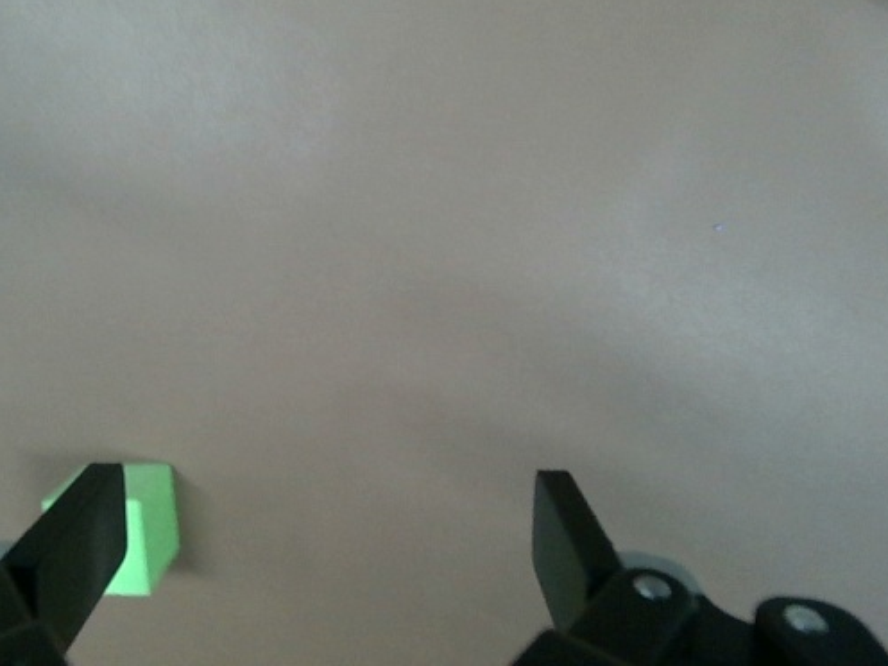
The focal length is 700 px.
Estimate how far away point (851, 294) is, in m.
0.467
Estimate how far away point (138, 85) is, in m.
0.459
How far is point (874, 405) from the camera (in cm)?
47.3
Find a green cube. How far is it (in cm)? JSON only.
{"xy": [151, 503], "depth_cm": 43.9}
